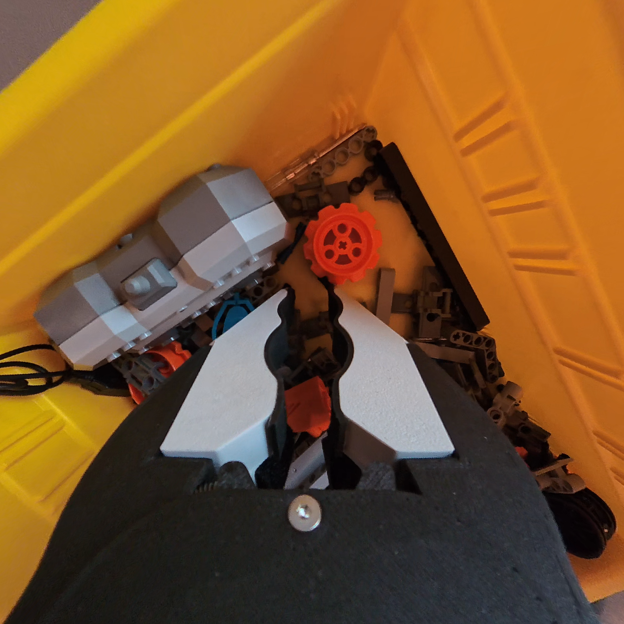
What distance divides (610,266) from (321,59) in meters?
0.100

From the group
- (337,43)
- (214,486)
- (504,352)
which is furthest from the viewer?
(504,352)

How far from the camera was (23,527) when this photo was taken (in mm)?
98

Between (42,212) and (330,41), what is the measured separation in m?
0.090

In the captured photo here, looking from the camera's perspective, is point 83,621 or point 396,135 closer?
point 83,621

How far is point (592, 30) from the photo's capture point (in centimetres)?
5.4

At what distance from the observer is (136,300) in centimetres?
9.7

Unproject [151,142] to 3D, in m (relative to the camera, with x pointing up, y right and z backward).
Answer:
(0.044, -0.042, -0.074)

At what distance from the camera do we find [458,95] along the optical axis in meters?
0.087

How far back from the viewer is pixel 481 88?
0.260 ft

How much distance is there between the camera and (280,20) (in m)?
0.064

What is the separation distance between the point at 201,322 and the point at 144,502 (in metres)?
0.107

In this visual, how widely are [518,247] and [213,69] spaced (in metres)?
0.107

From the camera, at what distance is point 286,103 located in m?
0.093

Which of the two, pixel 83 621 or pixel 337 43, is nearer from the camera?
pixel 83 621

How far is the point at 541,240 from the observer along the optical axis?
0.090 meters

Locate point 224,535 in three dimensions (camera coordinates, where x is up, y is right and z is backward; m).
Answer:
(-0.037, -0.015, -0.047)

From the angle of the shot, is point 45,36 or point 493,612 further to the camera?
point 45,36

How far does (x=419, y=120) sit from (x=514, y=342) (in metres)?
0.110

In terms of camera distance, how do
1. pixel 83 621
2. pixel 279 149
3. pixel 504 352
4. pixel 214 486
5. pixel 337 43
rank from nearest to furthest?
1. pixel 83 621
2. pixel 214 486
3. pixel 337 43
4. pixel 279 149
5. pixel 504 352

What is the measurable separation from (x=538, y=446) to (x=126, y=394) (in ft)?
0.767

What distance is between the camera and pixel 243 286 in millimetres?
122

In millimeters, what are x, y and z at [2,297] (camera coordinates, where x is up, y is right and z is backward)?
(5, -104, -96)
